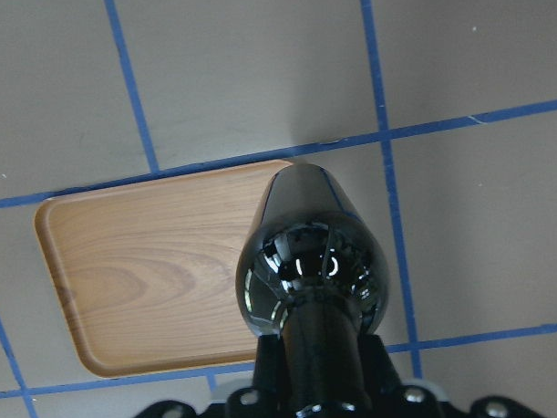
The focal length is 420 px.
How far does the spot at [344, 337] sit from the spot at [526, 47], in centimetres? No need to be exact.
Around 38 cm.
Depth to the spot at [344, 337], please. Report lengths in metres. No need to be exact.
Approximately 0.14 m.
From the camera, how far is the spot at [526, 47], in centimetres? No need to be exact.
It's roughly 39 cm from the lens.
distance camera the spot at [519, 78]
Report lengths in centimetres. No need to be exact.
About 39 cm from the camera.
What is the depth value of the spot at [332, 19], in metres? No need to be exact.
Somewhere near 0.39 m.
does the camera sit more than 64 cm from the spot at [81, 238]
no
